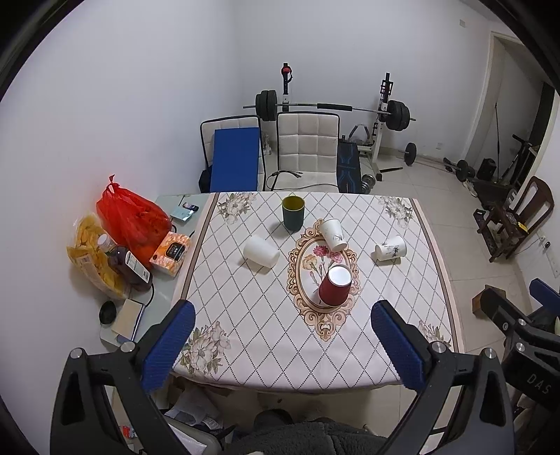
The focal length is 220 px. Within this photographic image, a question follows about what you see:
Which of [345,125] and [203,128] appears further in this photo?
[345,125]

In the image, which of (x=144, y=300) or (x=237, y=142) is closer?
(x=144, y=300)

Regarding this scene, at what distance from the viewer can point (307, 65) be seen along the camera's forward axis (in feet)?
5.55

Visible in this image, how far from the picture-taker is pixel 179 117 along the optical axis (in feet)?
3.26

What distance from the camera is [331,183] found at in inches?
55.04

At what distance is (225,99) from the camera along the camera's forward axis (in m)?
1.60

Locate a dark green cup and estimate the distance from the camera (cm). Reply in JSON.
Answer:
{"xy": [293, 213], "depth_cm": 67.8}

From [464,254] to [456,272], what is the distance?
0.891 ft

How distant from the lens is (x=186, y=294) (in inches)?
24.01

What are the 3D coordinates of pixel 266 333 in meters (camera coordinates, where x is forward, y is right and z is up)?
(0.533, -0.041, -0.260)

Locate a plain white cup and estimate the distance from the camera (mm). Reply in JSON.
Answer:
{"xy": [261, 250], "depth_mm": 634}

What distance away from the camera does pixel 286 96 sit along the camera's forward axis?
1.82m

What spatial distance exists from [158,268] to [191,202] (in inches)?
13.68

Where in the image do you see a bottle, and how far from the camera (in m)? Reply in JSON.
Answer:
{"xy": [124, 261], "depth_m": 0.501}

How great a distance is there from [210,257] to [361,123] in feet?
7.71

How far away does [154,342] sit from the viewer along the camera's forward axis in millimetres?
76

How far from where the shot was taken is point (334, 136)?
50.52 inches

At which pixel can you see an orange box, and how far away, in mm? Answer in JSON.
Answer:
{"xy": [172, 254], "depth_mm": 644}

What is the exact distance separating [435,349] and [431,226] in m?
2.13

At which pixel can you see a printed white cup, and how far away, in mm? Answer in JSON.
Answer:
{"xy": [334, 234], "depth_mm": 662}

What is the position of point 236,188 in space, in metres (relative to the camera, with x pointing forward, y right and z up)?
(1.294, -0.282, 0.302)

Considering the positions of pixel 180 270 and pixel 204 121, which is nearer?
pixel 180 270

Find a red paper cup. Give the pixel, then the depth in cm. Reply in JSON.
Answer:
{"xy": [334, 285], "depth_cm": 50.4}
